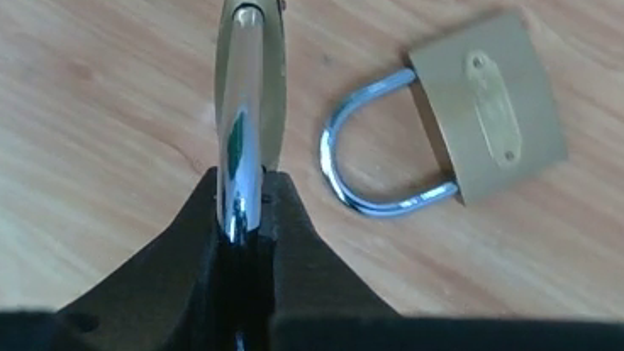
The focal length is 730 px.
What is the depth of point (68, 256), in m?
0.28
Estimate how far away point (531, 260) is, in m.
0.31
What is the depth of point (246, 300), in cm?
8.3
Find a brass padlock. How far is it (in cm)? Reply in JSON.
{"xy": [485, 95], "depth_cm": 29.4}
